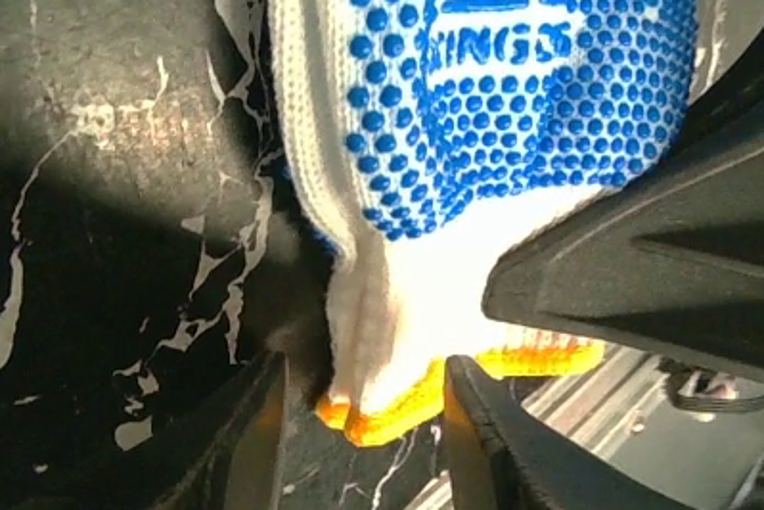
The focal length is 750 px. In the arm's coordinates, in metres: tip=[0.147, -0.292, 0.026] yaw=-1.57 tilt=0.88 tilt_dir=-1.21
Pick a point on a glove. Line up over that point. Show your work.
Glove: at (483, 18)
Where the gripper would land: (355, 363)
Error right in the picture ≈ 0.029 m
Error up in the picture ≈ 0.063 m
Picture right, in the arm's axes = (cos(yaw), sin(yaw)) = (cos(-1.57), sin(-1.57)) = (0.001, -1.000)
Picture up, in the arm's axes = (-sin(yaw), cos(yaw)) = (1.000, 0.001)
Move = error right * picture right + error up * picture up = 0.029 * (0.001, -1.000) + 0.063 * (1.000, 0.001) = (0.063, -0.029) m
Goal = tip + move = (0.147, -0.292) + (0.063, -0.029) = (0.210, -0.321) m
Distance to move = sqrt(0.063^2 + (-0.029)^2) = 0.069 m
Lined up before moving (within 0.02 m)? 0.069 >= 0.02, so no
